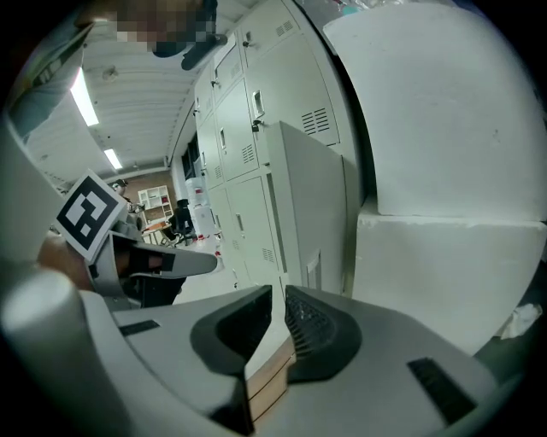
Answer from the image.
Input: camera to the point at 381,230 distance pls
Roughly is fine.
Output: The camera sees the point at 381,230 at a depth of 21 centimeters.
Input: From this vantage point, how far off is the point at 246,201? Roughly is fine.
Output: Seen from the camera, the point at 246,201 lies at a depth of 57 centimeters.
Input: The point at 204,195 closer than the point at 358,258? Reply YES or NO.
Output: NO.
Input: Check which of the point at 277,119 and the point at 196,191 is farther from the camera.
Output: Of the point at 277,119 and the point at 196,191, the camera is farther from the point at 196,191.
